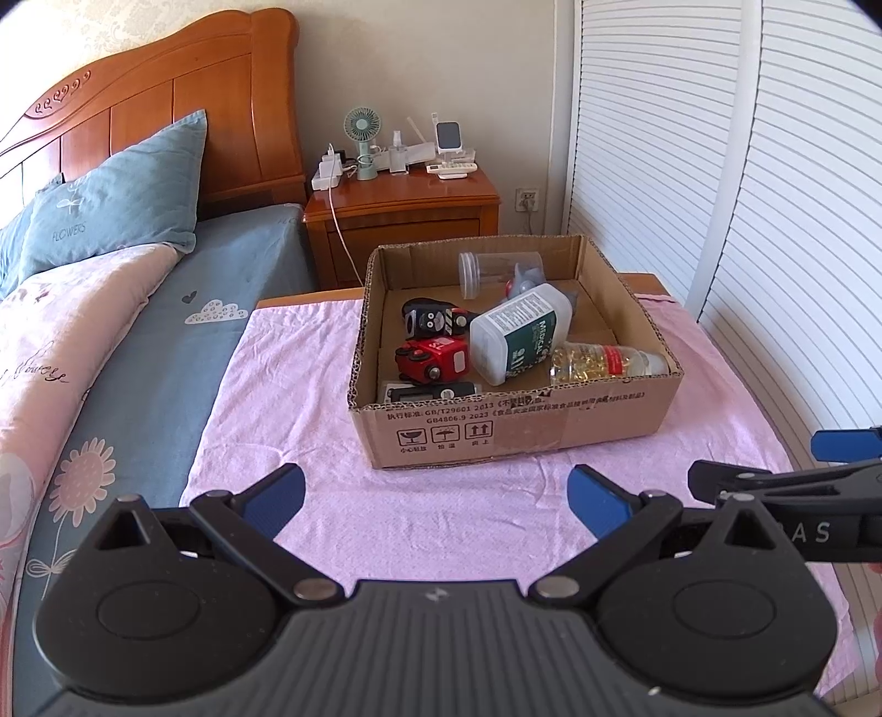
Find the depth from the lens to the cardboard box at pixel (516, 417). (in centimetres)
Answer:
28.6 centimetres
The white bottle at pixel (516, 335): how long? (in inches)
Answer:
3.9 inches
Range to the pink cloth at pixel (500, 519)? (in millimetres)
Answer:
287 millimetres
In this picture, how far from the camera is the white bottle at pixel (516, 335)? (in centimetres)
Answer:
32.0 centimetres
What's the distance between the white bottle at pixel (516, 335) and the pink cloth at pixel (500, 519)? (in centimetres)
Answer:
14.2 centimetres
